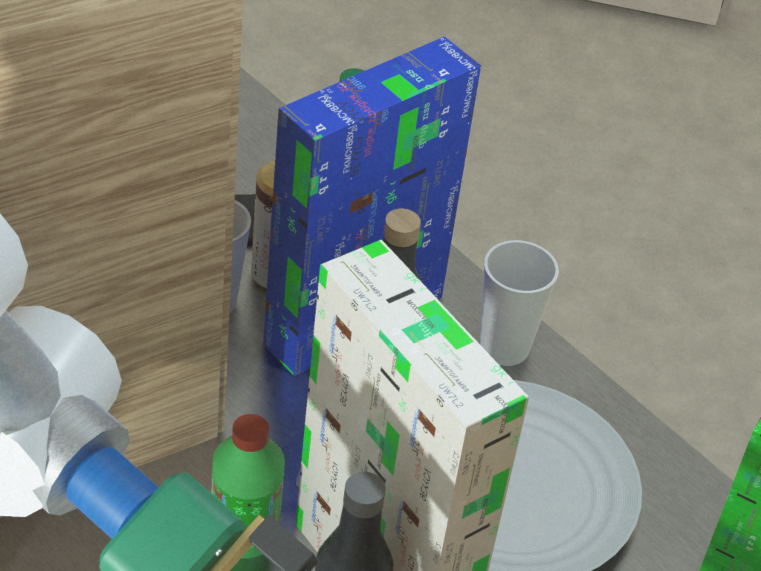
How far does the camera sit from the bottle seen at x=249, y=473?
Answer: Looks like 1.40 metres.
I need the actual distance from the cup seen at x=512, y=307 to the bottle seen at x=249, y=473, not the on-screen one.
Answer: Looks like 0.33 metres.
How far back from the lens is the box seen at x=364, y=176?
Answer: It's 1.50 metres away.
I'd like the distance from the camera to the cup seen at x=512, y=307.
Answer: I'd say 1.60 metres.
Quick check: how far is point x=306, y=334 from the box seen at x=364, y=176?
Answer: Somewhere around 0.18 metres.
Tell me the distance from the viewpoint to point x=356, y=316.
Answer: It's roughly 1.26 metres from the lens.
